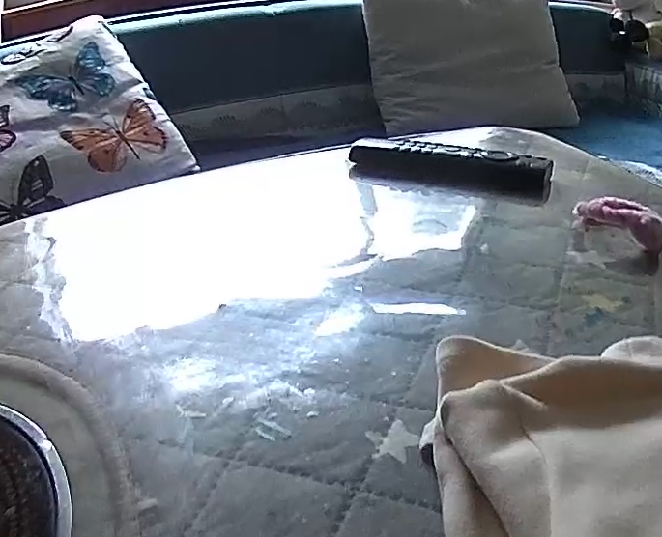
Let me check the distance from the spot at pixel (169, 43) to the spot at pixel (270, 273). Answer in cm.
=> 151.9 centimeters
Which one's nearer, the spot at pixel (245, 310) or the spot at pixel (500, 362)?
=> the spot at pixel (500, 362)
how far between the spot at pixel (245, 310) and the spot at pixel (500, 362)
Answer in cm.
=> 15.0 centimeters
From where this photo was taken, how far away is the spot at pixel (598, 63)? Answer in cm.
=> 217.1 centimeters
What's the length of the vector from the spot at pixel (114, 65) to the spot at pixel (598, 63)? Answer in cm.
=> 147.3 centimeters
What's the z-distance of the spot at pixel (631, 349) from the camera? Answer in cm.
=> 29.7 centimeters
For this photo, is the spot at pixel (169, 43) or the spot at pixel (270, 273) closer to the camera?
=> the spot at pixel (270, 273)
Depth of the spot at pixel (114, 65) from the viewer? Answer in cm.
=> 157.1 centimeters
